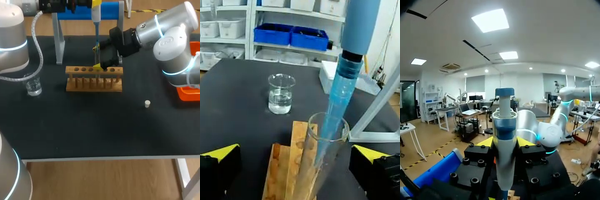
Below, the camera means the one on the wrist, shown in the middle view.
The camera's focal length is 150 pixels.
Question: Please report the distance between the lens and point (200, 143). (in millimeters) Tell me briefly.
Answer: Point (200, 143) sits 265 millimeters from the camera.

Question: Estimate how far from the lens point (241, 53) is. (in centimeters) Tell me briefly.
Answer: From the lens, point (241, 53) is about 182.4 centimeters away.

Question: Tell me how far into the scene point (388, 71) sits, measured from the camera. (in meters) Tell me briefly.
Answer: In camera coordinates, point (388, 71) has a depth of 2.399 meters.

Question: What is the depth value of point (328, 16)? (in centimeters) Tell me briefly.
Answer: The depth of point (328, 16) is 146.9 centimeters.

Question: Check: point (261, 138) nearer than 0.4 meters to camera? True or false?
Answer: True

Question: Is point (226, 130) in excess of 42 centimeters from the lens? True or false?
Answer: False

